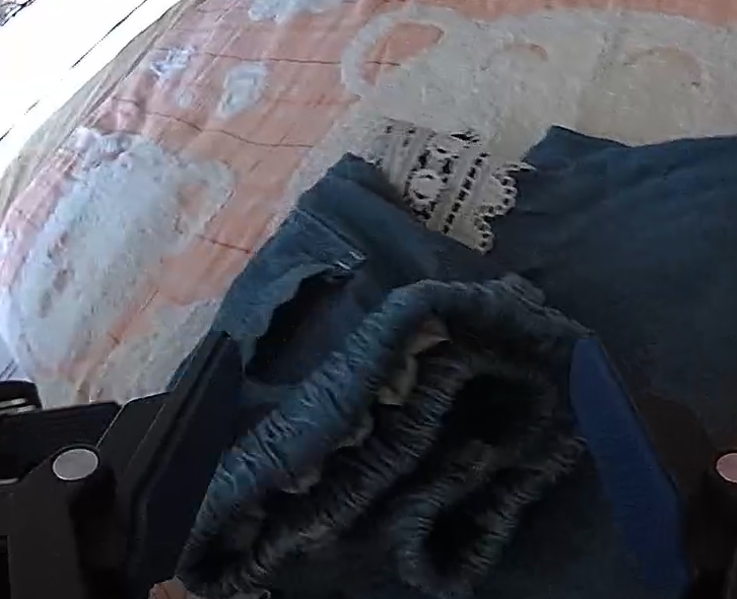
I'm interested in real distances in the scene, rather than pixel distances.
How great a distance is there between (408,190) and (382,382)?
4.17 inches

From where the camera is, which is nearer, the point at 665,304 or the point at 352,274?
the point at 665,304

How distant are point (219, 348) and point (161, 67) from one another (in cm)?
58.7

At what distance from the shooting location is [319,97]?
0.41 meters

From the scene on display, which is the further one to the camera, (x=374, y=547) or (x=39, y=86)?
(x=39, y=86)

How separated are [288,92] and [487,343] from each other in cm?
32.9

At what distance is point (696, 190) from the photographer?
0.594 ft

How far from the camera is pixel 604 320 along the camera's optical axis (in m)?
0.18

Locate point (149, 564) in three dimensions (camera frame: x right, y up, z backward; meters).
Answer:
(-0.028, -0.035, -0.073)

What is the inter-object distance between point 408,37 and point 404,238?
23.3 centimetres

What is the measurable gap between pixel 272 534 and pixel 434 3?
1.229ft

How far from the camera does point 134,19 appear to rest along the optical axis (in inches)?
52.37

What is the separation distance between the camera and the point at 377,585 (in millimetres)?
175

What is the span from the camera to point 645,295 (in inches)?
7.04

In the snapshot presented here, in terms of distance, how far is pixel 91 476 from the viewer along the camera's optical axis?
76 millimetres

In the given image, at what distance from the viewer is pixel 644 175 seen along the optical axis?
0.647 feet

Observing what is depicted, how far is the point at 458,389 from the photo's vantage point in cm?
16.0

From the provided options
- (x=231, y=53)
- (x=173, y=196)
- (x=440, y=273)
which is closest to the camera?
(x=440, y=273)

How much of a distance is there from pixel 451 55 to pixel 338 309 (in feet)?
0.72

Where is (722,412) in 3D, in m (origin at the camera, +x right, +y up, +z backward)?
(0.096, -0.035, -0.151)

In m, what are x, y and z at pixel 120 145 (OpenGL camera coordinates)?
(-0.227, 0.132, -0.525)

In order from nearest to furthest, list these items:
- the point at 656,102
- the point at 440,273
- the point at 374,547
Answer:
the point at 374,547 → the point at 440,273 → the point at 656,102

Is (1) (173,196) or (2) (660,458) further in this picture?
(1) (173,196)
